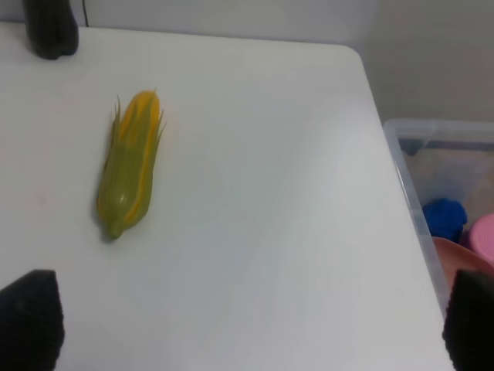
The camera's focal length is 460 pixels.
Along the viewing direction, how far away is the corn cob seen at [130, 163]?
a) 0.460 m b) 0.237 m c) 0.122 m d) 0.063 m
a

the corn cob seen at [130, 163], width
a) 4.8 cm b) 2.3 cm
a

